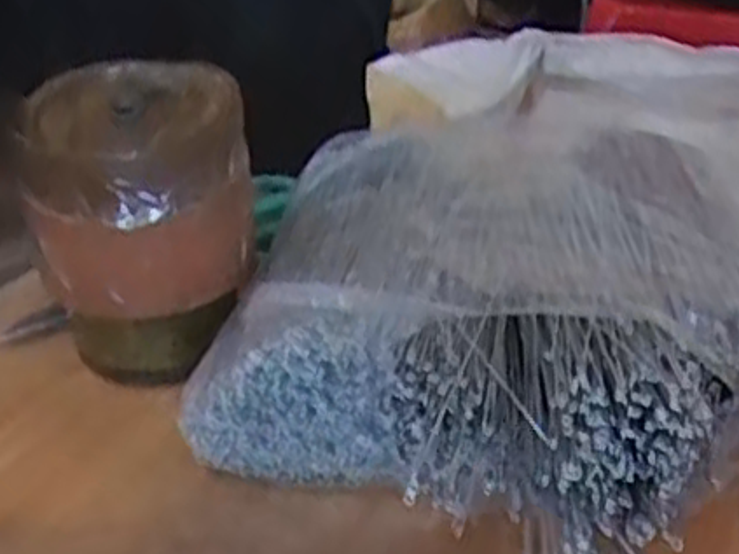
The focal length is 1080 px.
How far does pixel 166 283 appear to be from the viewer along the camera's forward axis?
1.362 ft

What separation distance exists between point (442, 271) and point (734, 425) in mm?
114

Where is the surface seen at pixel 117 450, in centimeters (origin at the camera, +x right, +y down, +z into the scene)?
(-9.4, 6.5, 41.3)

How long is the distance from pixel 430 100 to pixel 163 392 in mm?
233

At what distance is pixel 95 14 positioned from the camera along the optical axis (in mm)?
754

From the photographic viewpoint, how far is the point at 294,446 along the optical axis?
0.376m

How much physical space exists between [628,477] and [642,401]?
22 mm

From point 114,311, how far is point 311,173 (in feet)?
0.411

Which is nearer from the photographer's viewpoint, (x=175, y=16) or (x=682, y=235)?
(x=682, y=235)

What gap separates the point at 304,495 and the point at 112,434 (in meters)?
0.084

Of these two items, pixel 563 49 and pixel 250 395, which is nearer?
pixel 250 395

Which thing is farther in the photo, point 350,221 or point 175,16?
point 175,16

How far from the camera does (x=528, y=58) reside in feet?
2.182

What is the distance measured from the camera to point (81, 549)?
37.0 cm

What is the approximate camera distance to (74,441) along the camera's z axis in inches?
16.46

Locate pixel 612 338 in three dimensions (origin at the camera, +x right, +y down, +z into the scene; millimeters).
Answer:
(75, 19, 332)

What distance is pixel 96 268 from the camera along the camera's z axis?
40.9 centimetres

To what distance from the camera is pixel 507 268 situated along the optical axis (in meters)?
0.386

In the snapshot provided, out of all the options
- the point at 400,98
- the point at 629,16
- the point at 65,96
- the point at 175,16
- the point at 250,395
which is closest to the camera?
the point at 250,395

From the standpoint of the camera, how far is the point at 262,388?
14.24 inches

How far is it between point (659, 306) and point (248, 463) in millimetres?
153

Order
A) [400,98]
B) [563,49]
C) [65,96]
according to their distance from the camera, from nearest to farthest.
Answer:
1. [65,96]
2. [400,98]
3. [563,49]

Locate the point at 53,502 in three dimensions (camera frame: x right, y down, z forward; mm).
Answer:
(-111, 79, 390)
